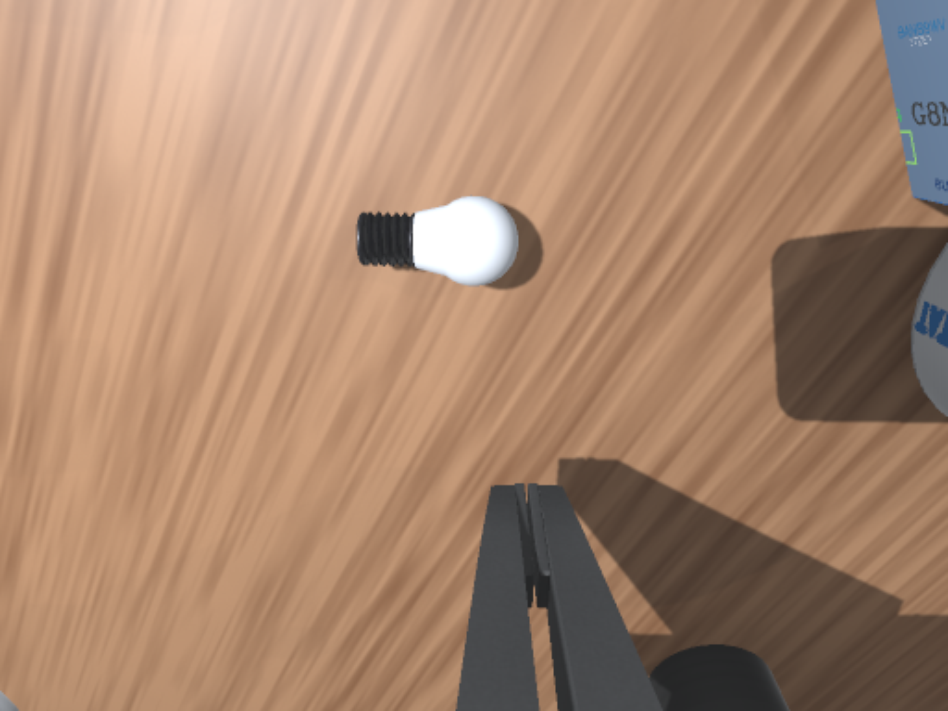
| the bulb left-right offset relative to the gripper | left by 0.017 meters |
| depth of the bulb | 0.115 meters |
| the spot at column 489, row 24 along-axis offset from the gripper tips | 0.036 meters |
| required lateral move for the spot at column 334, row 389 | left |
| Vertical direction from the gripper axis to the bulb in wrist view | up |
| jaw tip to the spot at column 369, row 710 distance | 0.135 meters |
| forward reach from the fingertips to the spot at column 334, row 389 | 0.034 meters |
